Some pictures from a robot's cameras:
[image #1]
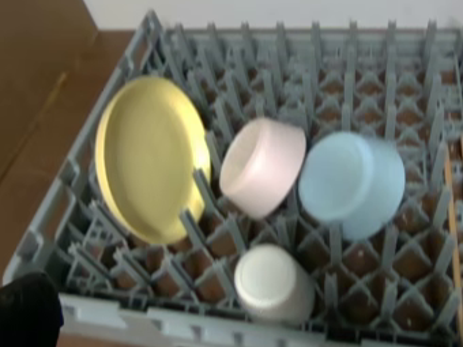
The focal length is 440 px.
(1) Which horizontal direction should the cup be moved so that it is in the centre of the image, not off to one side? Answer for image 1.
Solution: left
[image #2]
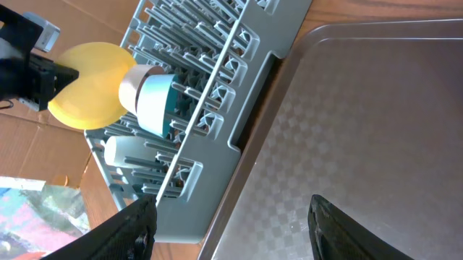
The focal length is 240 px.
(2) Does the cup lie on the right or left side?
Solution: left
